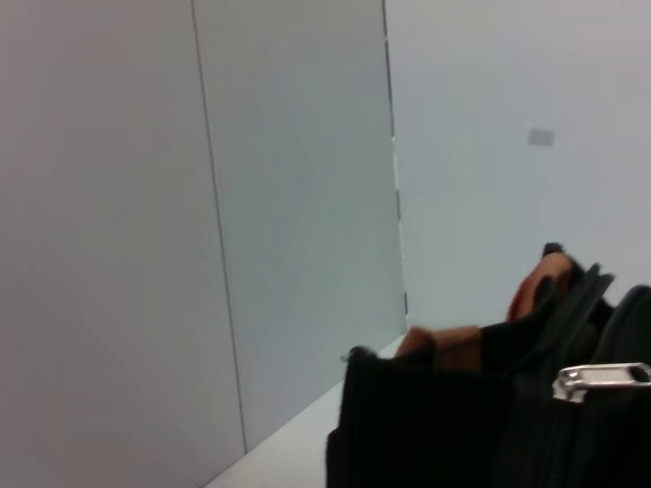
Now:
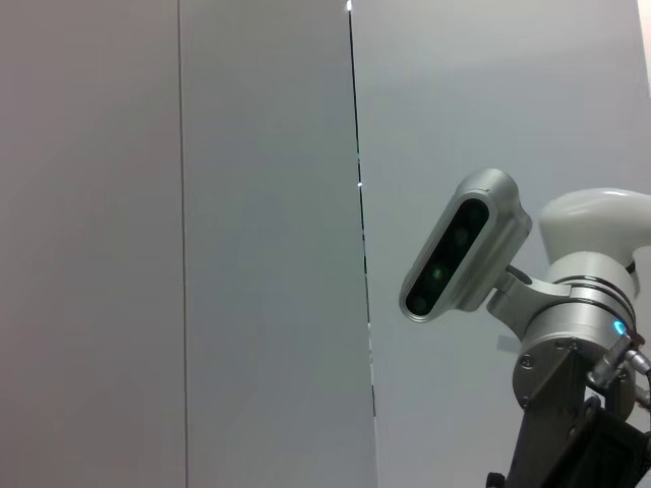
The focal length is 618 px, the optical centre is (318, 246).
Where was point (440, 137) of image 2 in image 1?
out of view
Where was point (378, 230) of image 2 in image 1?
[402, 17]
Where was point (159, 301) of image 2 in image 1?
[177, 99]
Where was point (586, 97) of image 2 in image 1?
out of view
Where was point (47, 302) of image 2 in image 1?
[62, 99]
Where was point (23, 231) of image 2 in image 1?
[23, 19]
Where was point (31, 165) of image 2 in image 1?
out of view
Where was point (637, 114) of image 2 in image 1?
out of view
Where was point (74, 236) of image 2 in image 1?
[78, 25]
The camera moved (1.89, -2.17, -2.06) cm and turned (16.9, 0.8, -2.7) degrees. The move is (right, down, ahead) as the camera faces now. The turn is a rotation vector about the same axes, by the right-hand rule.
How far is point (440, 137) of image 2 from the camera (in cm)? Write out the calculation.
Match in image 1: out of view, so can't triangulate
Depth ≈ 87.7 cm
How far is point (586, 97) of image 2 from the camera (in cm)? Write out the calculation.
Match in image 1: out of view, so can't triangulate
Depth ≈ 80.4 cm
